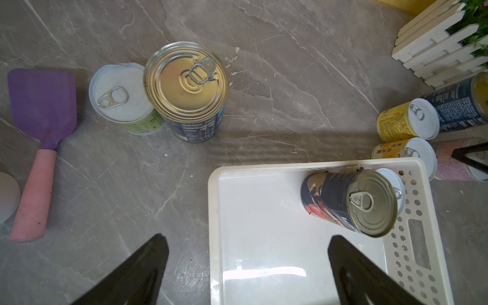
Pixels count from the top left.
To grab the yellow cans at 394,126, do I steer left or right? right
gripper pushed 0.1 meters where it points... still short of the yellow cans at 394,126? yes
